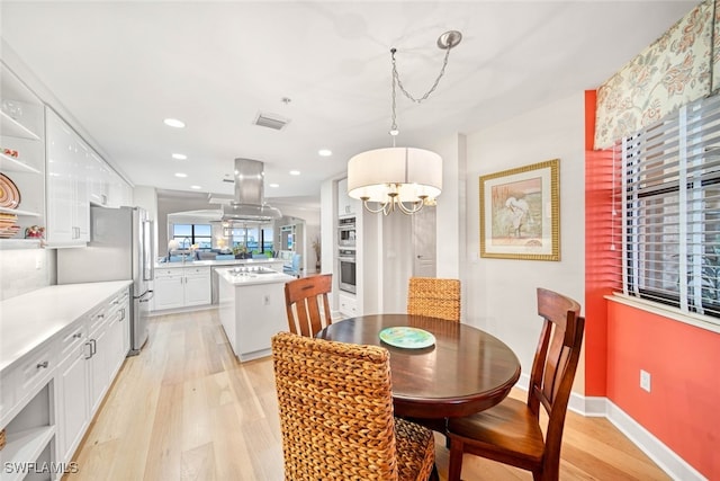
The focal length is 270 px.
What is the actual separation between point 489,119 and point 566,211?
1065mm

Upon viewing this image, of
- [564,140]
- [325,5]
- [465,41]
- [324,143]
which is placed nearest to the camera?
[325,5]

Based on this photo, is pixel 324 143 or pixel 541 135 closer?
pixel 541 135

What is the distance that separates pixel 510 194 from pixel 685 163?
3.49 ft

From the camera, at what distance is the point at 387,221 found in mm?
4055

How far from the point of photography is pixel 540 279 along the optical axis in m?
2.32

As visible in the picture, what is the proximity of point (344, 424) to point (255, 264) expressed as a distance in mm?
5508

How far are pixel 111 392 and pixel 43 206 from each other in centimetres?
165

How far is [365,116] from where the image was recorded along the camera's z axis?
2.46 m

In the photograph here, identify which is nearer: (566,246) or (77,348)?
(77,348)

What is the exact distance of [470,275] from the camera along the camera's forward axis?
2863mm

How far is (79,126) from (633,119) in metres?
4.54

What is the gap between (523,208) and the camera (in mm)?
2422

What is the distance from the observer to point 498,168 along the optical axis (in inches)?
103

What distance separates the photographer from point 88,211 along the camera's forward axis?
282 centimetres

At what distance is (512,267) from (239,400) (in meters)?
2.70

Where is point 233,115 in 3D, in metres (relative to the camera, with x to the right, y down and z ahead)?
(-1.13, -1.12, 2.42)

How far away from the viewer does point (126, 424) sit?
6.56 ft

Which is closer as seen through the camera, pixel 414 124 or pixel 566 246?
pixel 566 246

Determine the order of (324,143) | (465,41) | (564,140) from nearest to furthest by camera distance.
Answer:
(465,41)
(564,140)
(324,143)

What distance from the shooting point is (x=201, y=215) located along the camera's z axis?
10094 mm

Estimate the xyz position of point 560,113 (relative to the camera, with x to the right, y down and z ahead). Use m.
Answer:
(1.63, -1.03, 2.20)

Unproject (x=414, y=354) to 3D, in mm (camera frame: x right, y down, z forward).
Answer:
(281, 584, 1393)
